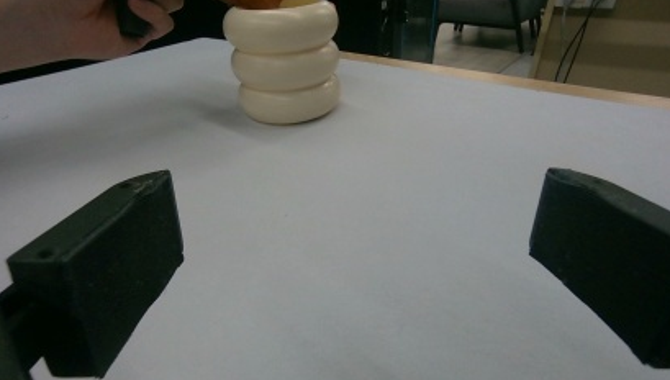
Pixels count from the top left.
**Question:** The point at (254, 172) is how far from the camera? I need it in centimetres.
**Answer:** approximately 27.1 centimeters

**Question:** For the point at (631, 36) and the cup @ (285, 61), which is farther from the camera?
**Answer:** the point at (631, 36)

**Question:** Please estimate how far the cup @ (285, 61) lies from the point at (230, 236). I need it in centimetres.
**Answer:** approximately 16.6 centimeters

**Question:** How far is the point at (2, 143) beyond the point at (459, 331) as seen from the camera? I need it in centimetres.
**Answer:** approximately 18.1 centimeters

